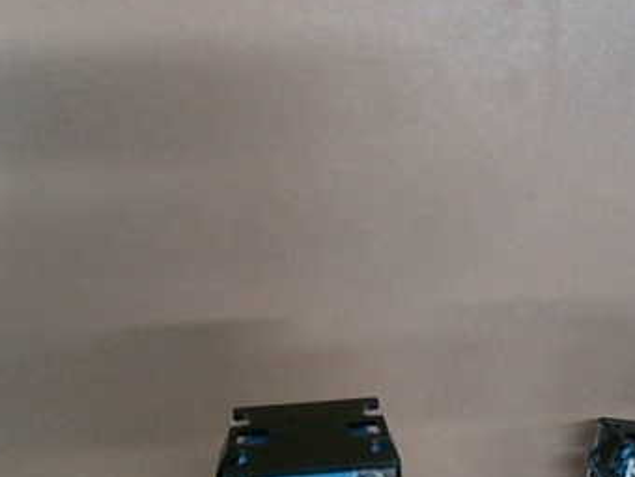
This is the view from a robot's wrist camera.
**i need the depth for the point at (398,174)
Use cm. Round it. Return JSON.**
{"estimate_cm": 22}

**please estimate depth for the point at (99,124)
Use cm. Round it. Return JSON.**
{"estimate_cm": 22}

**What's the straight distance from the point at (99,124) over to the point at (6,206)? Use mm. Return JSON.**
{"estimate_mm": 39}

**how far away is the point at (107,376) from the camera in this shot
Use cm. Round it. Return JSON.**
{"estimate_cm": 24}

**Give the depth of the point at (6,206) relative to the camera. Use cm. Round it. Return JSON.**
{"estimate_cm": 23}

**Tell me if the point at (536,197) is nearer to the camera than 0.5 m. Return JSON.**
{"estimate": true}

